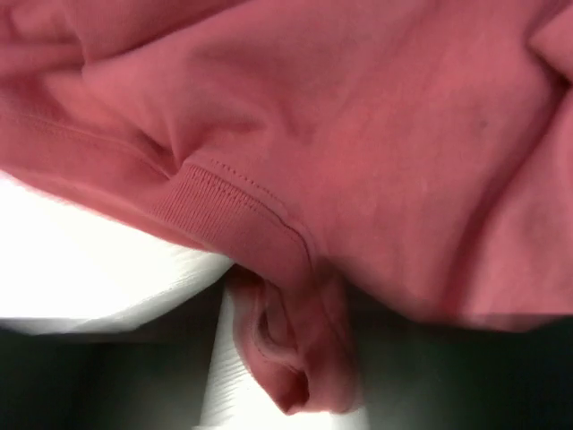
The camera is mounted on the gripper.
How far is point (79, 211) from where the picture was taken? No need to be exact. 15cm
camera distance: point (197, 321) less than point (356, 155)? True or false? True
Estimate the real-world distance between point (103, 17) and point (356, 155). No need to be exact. 10cm
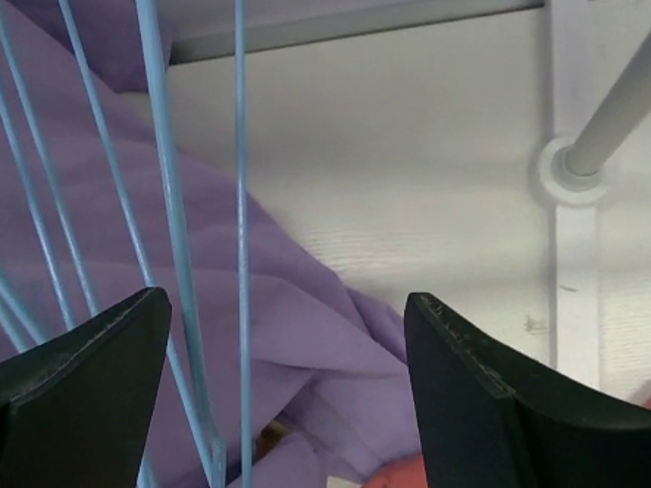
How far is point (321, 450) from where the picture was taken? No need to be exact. 42cm
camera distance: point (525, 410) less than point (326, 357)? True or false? True
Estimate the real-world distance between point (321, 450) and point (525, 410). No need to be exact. 38cm
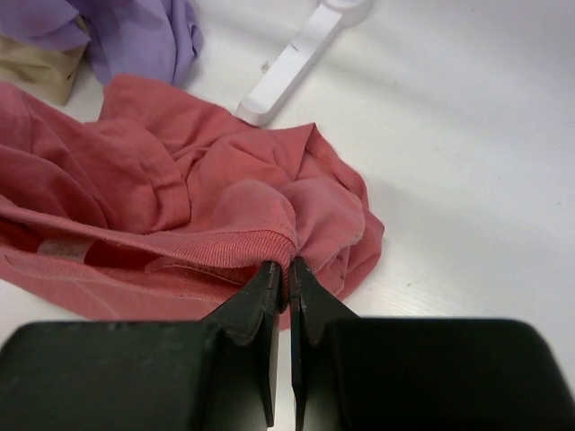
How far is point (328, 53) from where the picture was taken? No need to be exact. 39cm
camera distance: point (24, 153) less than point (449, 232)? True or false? True
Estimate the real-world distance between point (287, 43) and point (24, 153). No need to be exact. 30cm
